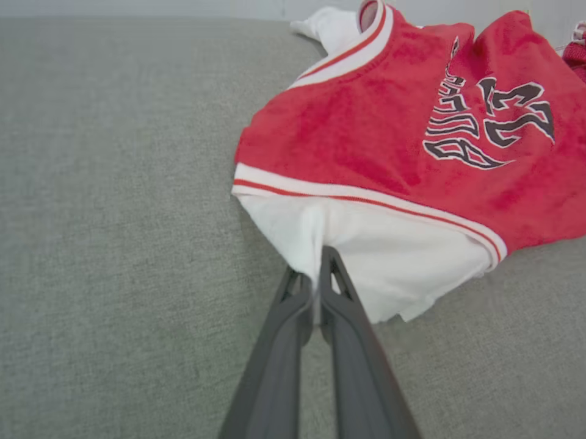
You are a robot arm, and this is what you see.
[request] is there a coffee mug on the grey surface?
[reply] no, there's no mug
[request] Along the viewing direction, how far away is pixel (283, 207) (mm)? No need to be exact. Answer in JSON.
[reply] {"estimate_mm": 139}
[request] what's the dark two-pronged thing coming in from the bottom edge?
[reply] a gripper
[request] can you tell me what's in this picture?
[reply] a gripper is reaching down at some red and white clothing with black and white lettering, lying on a grey surface.
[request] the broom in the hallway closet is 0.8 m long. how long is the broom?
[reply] 0.8 m
